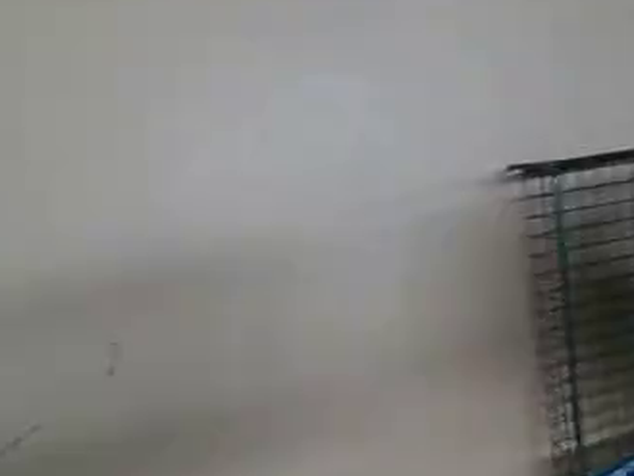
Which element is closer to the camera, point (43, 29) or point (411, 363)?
point (43, 29)

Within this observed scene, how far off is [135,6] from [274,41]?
8.0 cm

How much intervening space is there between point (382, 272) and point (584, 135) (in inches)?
6.38

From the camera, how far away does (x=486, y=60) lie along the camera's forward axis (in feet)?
1.543

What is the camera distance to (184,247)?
0.456 metres

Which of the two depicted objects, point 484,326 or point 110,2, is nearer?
point 110,2

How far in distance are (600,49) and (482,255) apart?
0.155 metres

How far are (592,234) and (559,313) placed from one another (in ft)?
0.188

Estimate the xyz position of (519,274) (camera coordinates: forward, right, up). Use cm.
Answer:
(48.1, 13.4, -2.4)

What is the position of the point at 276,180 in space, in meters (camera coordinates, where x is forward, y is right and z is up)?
(0.460, -0.023, 0.034)

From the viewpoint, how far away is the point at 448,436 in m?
0.481

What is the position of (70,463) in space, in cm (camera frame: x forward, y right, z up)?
(45.5, -14.6, -13.5)

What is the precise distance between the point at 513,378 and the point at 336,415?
0.397 feet

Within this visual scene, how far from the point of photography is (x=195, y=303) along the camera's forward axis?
18.05 inches

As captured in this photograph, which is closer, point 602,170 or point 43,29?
point 43,29

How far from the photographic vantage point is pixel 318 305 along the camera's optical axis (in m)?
0.467

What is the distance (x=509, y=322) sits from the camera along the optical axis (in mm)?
482

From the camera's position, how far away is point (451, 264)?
476 mm

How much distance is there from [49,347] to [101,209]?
87 mm

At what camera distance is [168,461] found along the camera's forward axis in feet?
1.513

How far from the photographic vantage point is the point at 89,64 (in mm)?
444
